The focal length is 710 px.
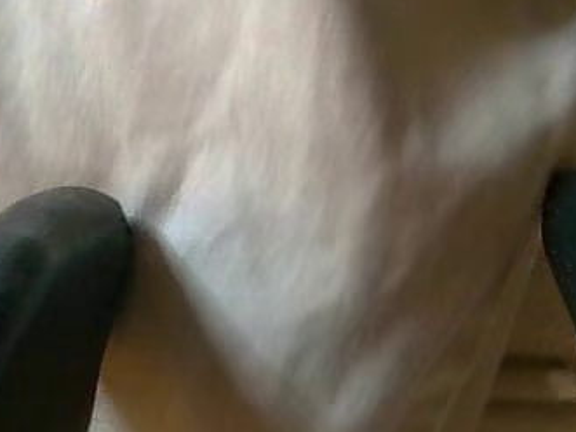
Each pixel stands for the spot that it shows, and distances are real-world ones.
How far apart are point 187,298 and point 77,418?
0.02 m

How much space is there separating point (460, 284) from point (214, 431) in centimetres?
4.1

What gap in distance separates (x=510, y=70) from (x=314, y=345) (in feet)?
0.15

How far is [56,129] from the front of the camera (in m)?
0.10

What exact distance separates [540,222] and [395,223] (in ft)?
0.09

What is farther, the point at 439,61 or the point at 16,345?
the point at 439,61

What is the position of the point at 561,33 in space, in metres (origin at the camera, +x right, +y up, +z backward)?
(0.040, 0.027, -0.102)

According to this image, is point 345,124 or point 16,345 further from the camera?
point 345,124

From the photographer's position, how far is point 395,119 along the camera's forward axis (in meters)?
0.09

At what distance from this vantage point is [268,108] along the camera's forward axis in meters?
0.09

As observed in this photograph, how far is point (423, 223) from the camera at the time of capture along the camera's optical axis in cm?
9.1

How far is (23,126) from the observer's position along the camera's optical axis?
0.10 m

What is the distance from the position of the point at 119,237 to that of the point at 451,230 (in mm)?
45

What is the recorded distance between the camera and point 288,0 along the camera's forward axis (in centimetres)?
8.6

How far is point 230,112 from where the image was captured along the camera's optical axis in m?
0.09

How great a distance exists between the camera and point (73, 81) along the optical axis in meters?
0.10

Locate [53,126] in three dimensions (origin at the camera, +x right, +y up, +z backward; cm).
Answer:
(-3.2, 1.2, -9.8)

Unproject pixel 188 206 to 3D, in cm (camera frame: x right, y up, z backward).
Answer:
(-1.3, 0.1, -9.5)

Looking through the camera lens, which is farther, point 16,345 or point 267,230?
point 267,230

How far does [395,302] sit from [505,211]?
0.02m

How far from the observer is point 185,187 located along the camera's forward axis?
0.313ft
